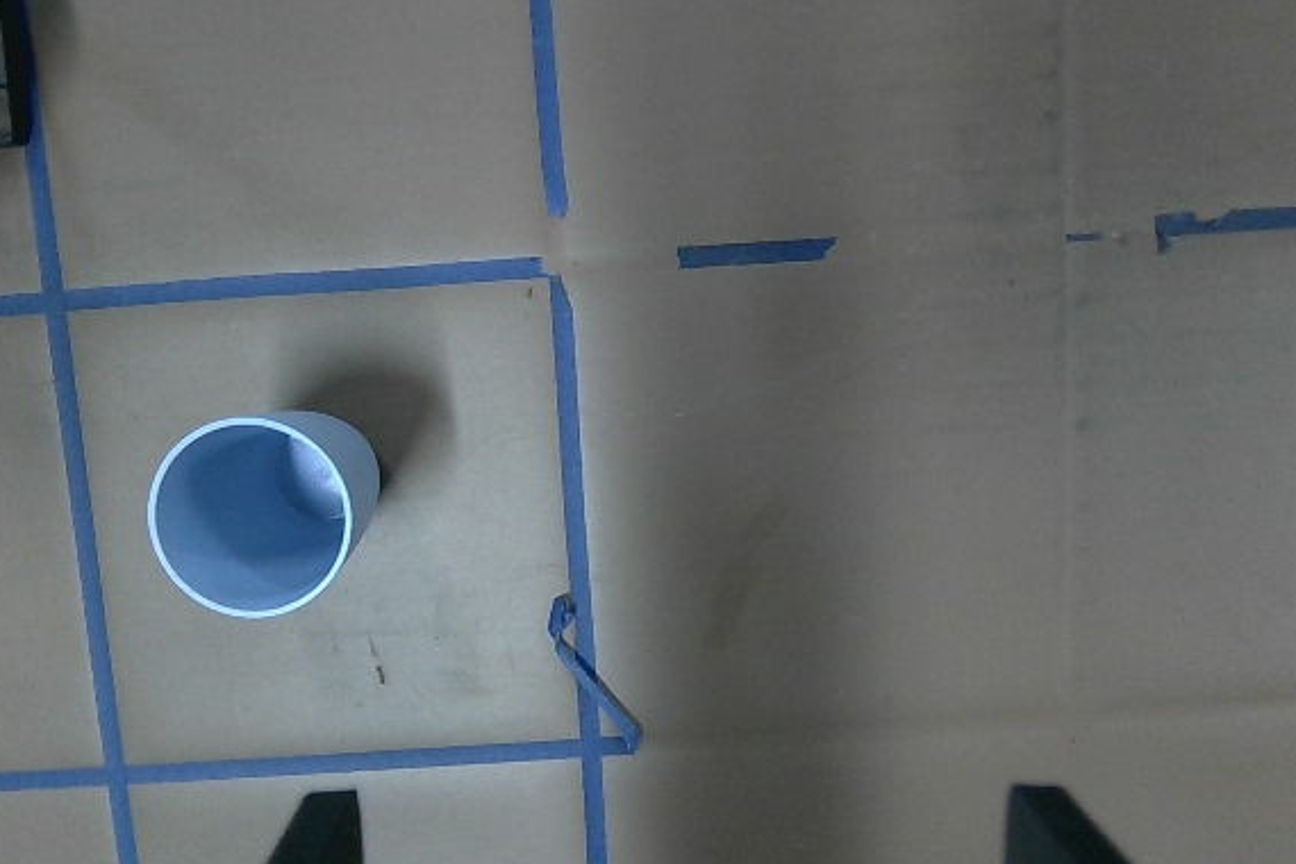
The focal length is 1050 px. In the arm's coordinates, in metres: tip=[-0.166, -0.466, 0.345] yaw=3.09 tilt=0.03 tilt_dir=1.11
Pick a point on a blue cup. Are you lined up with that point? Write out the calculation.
Blue cup: at (262, 501)
Going straight down, the gripper lands at: (643, 445)
Error right in the picture ≈ -0.179 m
Error up in the picture ≈ -0.022 m
Picture right, in the arm's axes = (cos(yaw), sin(yaw)) = (cos(3.09), sin(3.09)) = (-0.999, 0.052)
Picture up, in the arm's axes = (-sin(yaw), cos(yaw)) = (-0.052, -0.999)
Move = error right × picture right + error up × picture up = -0.179 × (-0.999, 0.052) + (-0.022) × (-0.052, -0.999) = (0.180, 0.013) m
Target = tip + move = (-0.166, -0.466) + (0.180, 0.013) = (0.014, -0.453) m
Length of the move = √(0.180² + 0.013²) = 0.180 m
Lined up (within 0.02 m)? 0.180 ≥ 0.02, so no
